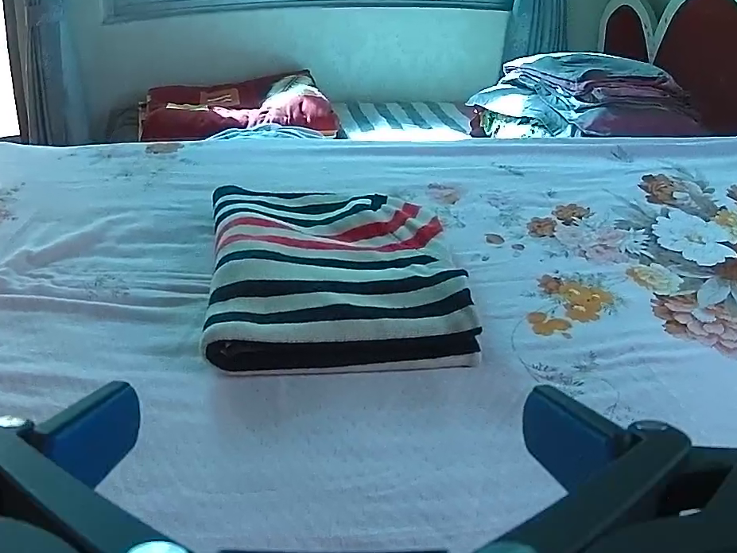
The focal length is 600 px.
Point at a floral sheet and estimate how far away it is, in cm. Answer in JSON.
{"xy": [641, 277], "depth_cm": 59.1}
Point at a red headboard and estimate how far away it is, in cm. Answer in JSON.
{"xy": [716, 40], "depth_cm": 155.1}
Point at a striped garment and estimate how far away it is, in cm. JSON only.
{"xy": [323, 280], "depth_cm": 50.2}
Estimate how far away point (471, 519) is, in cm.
32.9
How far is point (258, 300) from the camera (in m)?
0.476
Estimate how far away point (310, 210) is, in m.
0.665
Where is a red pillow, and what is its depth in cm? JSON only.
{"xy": [182, 111], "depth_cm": 178.9}
